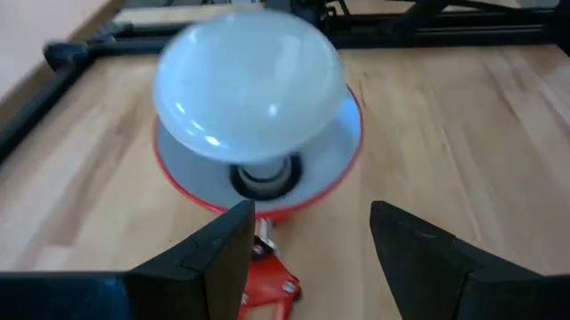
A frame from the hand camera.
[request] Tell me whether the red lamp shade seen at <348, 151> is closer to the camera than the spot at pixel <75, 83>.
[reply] Yep
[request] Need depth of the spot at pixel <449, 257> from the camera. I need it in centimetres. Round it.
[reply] 6 cm
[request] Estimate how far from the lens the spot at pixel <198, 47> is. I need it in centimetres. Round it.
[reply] 14 cm
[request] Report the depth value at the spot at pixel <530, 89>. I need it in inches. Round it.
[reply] 14 in
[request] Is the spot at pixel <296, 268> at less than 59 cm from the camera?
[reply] Yep
